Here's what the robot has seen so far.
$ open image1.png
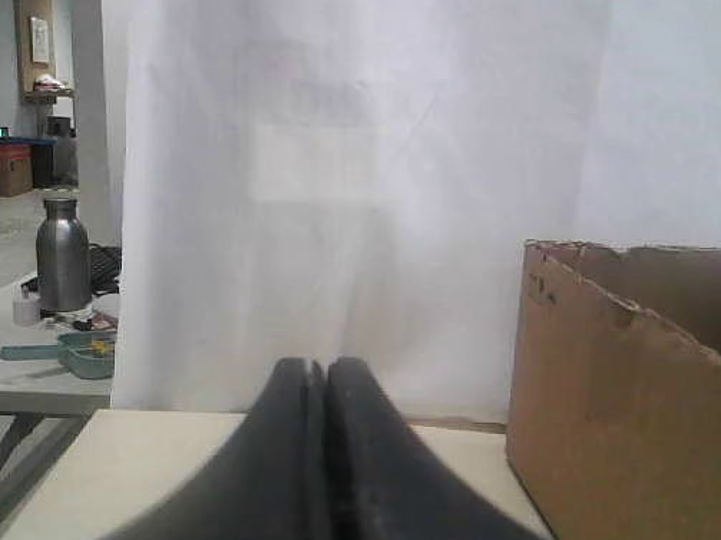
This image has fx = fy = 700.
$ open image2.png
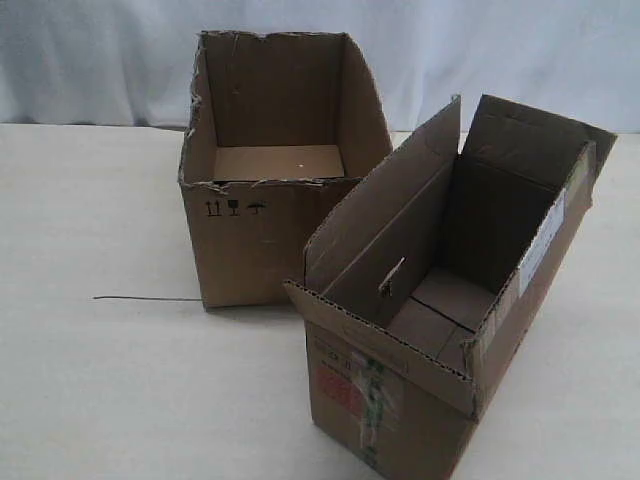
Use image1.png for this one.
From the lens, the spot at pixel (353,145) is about 63.1 centimetres away.
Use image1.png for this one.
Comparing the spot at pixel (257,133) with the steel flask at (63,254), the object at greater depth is the steel flask at (63,254).
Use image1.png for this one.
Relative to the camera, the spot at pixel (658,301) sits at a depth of 60.0 centimetres.
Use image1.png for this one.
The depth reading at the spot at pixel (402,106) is 62.3 centimetres.
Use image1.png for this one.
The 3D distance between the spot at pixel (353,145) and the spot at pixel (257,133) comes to 8.7 centimetres.
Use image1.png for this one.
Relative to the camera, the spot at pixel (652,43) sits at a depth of 60.9 centimetres.
